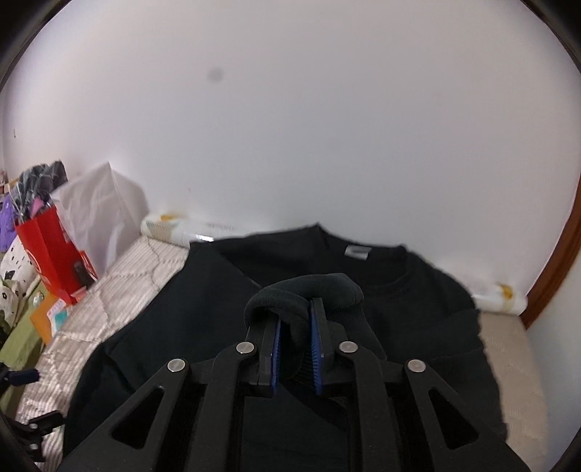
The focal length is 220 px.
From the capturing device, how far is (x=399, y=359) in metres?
0.246

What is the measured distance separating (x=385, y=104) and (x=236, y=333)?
1.196 feet

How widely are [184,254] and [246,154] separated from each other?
0.213 m

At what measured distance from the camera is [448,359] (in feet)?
0.747

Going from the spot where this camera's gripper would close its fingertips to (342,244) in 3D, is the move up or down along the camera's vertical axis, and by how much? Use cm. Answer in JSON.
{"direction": "up", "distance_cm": 4.2}

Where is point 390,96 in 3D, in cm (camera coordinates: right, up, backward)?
(13.5, 21.3, -24.3)

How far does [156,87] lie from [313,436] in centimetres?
57.0

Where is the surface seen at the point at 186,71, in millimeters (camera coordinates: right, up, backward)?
(-182, 297, -258)

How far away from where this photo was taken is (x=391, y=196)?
1.061ft

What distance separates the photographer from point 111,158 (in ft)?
1.227

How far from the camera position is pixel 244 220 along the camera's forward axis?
397 mm

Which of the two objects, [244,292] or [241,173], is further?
[241,173]

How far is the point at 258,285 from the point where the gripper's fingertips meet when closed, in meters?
0.193

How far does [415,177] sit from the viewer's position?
299mm

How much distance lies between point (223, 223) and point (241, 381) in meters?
0.376

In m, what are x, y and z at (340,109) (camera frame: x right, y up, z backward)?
(0.065, 0.194, -0.270)

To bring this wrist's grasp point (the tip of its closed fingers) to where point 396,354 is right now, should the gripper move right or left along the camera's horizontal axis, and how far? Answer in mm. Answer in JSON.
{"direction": "right", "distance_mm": 135}

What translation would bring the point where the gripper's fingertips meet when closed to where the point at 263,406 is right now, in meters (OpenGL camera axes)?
(-0.033, -0.130, -0.061)

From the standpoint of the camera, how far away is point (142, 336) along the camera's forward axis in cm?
20.7

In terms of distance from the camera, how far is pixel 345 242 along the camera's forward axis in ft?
1.193

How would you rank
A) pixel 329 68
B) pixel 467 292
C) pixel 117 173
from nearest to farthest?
pixel 329 68 < pixel 467 292 < pixel 117 173

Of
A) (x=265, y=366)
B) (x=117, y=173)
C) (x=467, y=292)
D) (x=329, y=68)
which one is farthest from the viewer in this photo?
(x=117, y=173)

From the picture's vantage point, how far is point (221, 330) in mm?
252

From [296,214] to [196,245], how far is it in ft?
0.566

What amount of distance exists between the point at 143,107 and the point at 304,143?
331 millimetres

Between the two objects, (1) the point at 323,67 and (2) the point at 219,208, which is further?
(2) the point at 219,208

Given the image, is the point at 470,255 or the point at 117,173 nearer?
the point at 470,255
